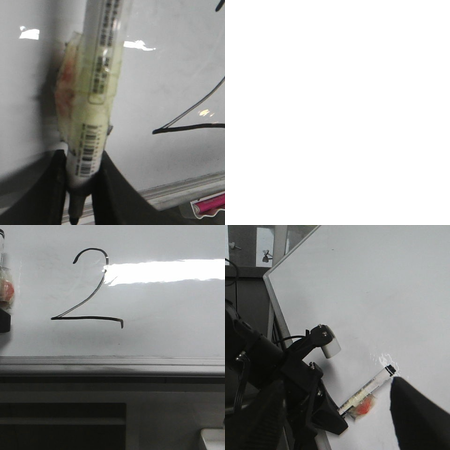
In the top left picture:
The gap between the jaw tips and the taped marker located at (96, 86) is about 5.8 cm.
